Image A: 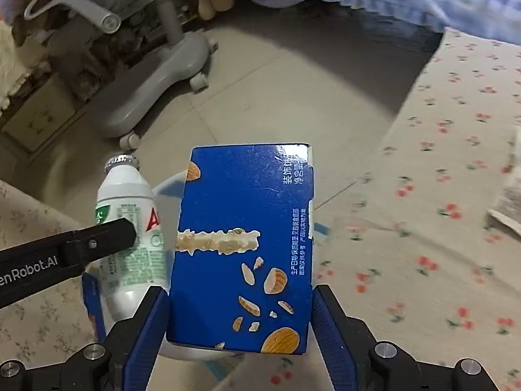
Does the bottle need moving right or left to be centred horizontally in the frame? right
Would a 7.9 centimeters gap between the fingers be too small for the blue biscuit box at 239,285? No.
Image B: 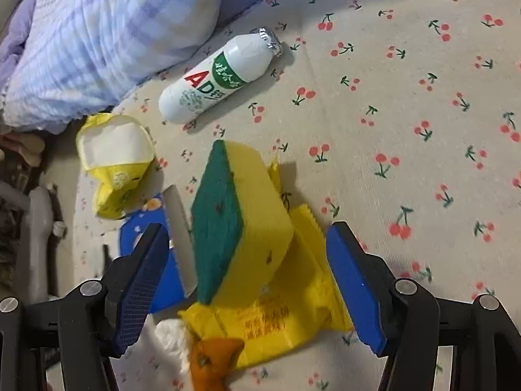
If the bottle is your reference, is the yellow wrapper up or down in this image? down
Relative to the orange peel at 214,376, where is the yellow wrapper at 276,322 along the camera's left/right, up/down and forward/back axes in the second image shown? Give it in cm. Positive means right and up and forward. 3.8, 4.5, 0.1
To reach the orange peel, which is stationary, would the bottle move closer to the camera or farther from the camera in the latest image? closer
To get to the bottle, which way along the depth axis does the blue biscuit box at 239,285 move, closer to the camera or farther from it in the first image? farther
